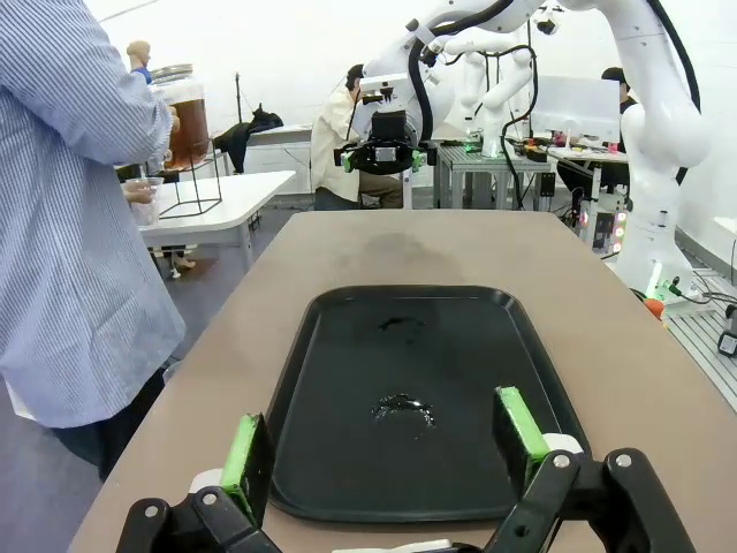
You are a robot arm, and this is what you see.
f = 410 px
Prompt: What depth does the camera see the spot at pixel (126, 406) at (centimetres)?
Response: 45.3

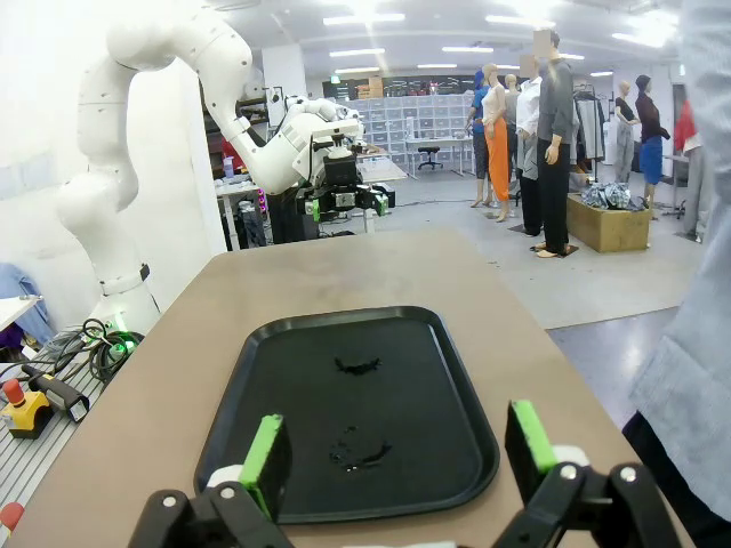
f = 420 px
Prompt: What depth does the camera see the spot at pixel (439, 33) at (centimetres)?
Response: 516.3

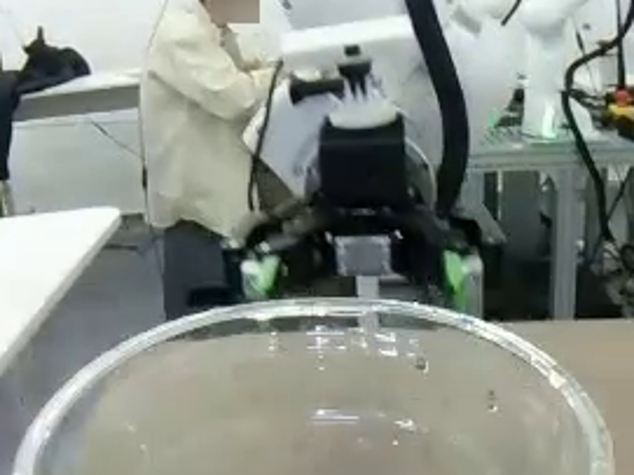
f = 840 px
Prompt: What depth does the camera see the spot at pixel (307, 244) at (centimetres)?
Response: 45.3

